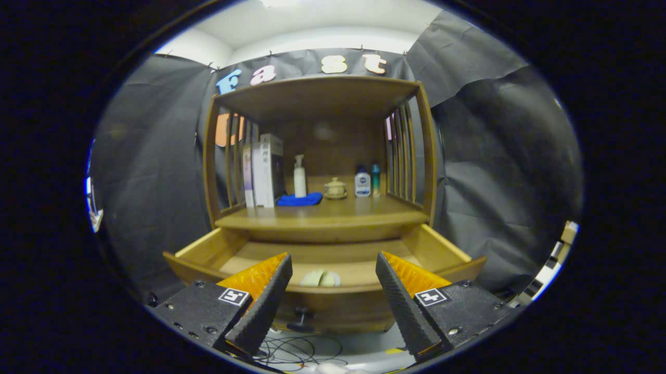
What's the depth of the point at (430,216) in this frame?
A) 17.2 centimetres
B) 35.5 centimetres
B) 35.5 centimetres
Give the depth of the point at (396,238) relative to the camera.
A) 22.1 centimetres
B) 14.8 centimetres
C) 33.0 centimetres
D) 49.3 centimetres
D) 49.3 centimetres
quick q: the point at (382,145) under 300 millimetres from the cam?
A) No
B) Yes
A) No
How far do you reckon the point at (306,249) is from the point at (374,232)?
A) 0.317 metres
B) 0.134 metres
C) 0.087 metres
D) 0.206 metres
D) 0.206 metres
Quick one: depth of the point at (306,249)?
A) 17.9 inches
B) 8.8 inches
A) 17.9 inches
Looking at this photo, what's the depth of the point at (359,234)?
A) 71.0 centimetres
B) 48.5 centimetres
B) 48.5 centimetres
